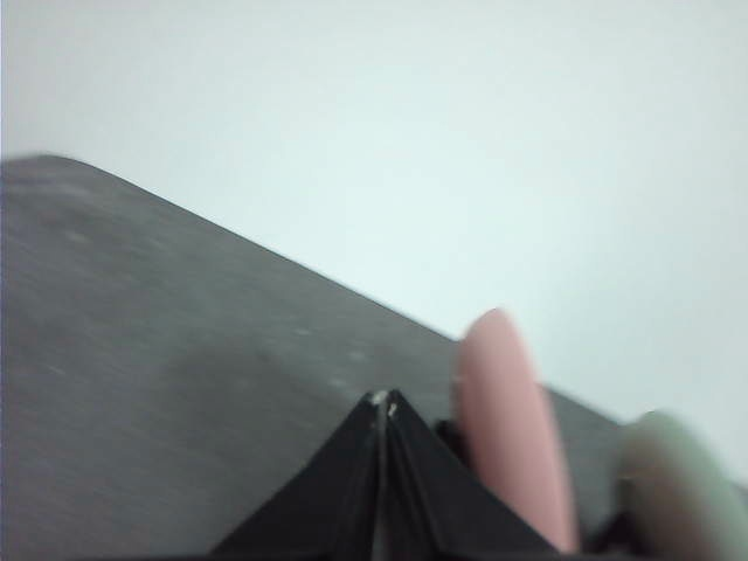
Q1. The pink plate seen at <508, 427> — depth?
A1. Estimated at 24.5 cm.

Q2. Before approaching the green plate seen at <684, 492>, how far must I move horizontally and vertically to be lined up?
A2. 17.2 cm right and 15.0 cm down.

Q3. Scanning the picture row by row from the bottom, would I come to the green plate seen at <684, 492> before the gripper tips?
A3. Yes.

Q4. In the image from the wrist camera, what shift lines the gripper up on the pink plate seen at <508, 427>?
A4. Just 5.7 cm right and 7.8 cm down.

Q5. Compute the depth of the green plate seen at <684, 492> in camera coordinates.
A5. Maybe 30.6 cm.

